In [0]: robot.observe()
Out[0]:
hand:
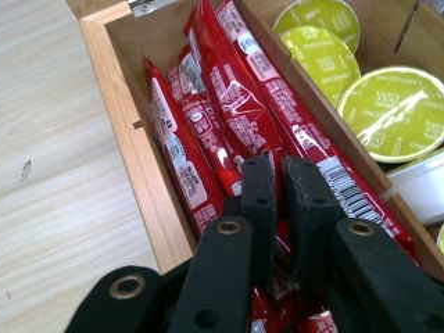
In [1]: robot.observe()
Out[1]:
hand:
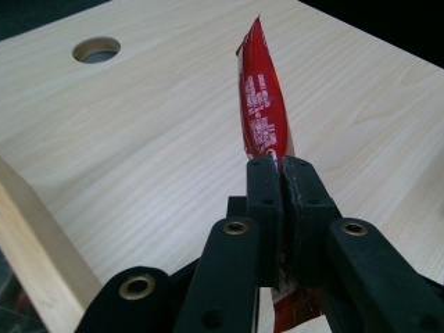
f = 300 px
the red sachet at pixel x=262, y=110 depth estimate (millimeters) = 131
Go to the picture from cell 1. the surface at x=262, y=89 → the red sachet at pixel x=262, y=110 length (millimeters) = 11
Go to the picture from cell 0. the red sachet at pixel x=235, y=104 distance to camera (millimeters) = 122
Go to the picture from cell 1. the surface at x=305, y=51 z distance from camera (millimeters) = 329
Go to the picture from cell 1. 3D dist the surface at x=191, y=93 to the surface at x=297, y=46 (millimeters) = 140
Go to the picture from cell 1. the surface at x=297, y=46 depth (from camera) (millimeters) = 336
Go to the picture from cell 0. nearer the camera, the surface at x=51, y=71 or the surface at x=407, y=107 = surface at x=407, y=107
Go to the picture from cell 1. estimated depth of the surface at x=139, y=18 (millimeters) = 378
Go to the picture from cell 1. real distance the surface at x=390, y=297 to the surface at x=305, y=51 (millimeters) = 324
